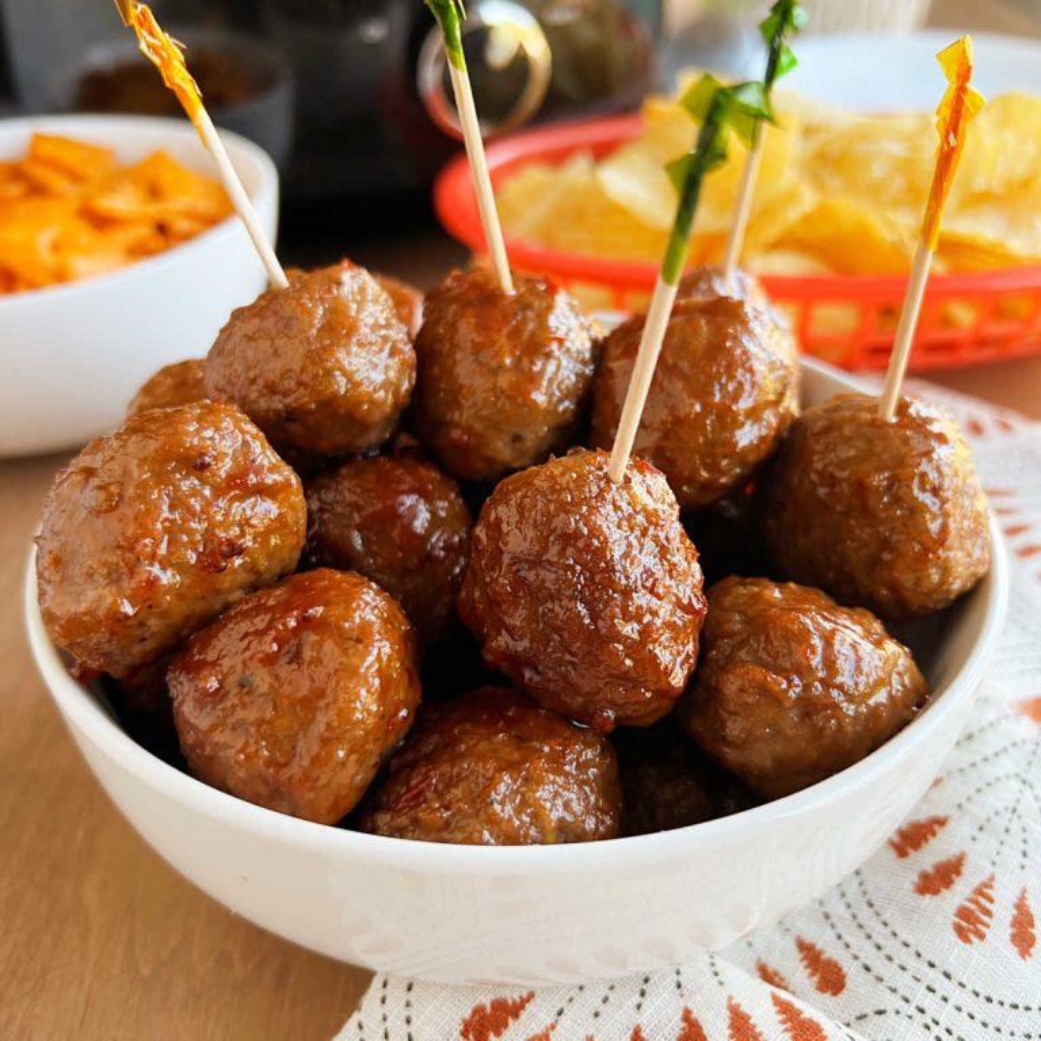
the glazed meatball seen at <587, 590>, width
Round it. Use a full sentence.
The real width of the glazed meatball seen at <587, 590> is roughly 3 centimeters.
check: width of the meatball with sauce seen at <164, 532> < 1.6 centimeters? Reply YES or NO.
NO
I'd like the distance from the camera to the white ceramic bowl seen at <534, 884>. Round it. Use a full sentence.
The scene depth at the white ceramic bowl seen at <534, 884> is 21 centimeters.
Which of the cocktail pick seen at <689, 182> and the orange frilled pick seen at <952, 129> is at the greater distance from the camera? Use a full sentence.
Looking at the cocktail pick seen at <689, 182> and the orange frilled pick seen at <952, 129>, the one further back is the orange frilled pick.
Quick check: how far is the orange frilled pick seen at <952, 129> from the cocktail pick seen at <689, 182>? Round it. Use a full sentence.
The orange frilled pick seen at <952, 129> and the cocktail pick seen at <689, 182> sit about 6 centimeters from each other.
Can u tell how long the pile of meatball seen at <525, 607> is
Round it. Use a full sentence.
Taking its longest dimension, the pile of meatball seen at <525, 607> measures about 13 centimeters.
